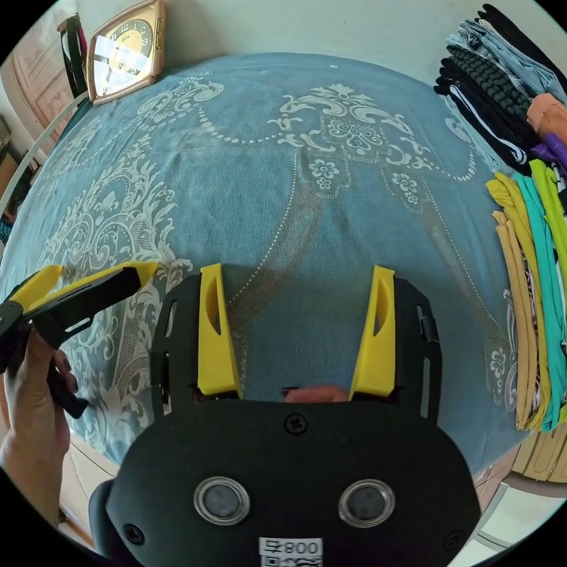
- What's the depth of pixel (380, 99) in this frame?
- 409 millimetres
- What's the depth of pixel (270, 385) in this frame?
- 236 millimetres
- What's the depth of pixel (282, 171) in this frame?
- 328 millimetres
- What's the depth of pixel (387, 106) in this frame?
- 399 millimetres
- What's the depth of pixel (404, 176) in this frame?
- 319 millimetres
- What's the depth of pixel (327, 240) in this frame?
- 286 millimetres
